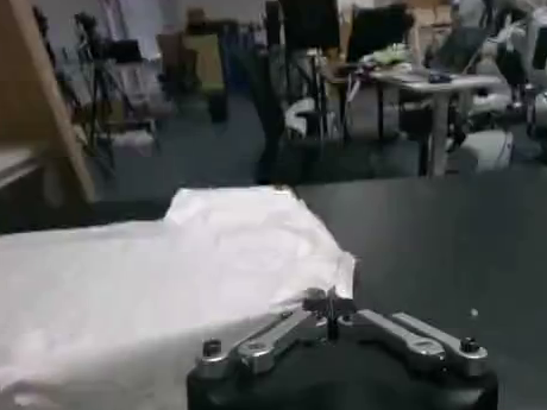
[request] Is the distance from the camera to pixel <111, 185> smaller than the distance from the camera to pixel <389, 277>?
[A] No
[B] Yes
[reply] A
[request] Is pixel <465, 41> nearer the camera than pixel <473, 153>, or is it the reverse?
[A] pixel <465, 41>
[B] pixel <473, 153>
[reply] A
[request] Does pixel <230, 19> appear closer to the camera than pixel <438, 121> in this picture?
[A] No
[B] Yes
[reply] A
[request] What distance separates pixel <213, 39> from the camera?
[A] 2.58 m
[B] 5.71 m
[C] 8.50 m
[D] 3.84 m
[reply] B
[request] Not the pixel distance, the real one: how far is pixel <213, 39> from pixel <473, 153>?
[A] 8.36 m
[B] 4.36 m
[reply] B
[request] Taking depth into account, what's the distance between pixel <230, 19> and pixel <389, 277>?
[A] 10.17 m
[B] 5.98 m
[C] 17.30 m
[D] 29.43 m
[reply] B
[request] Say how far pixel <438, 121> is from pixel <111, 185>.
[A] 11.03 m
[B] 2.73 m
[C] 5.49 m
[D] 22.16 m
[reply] B
